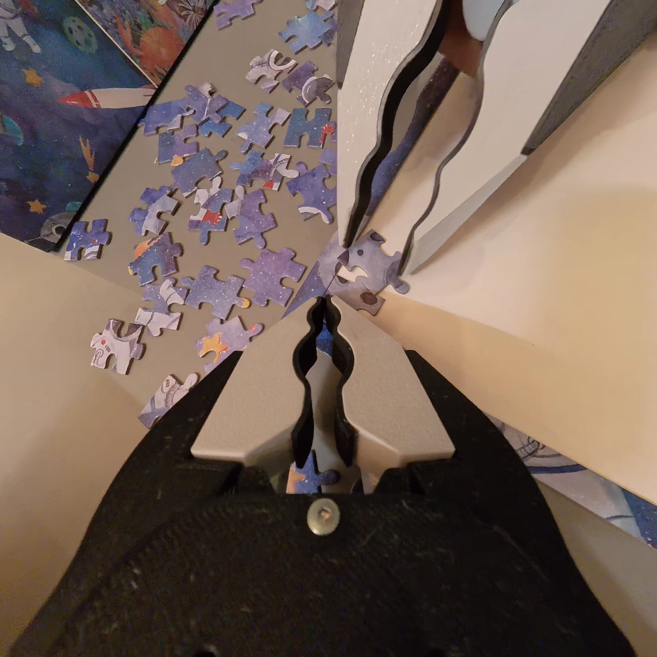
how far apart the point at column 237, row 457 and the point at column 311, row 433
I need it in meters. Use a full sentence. As the crow flies, the point at column 237, row 457 to the point at column 311, row 433 is 0.061 meters.
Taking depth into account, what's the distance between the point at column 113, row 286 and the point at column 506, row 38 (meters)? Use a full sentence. Measured point to point, the point at column 113, row 286 and the point at column 506, row 38 are 0.230 meters apart.
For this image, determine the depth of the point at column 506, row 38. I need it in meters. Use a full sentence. Looking through the camera, the point at column 506, row 38 is about 0.083 meters away.
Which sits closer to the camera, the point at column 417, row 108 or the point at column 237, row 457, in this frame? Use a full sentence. Comparing the point at column 417, row 108 and the point at column 237, row 457, the smaller distance from the camera belongs to the point at column 237, row 457.
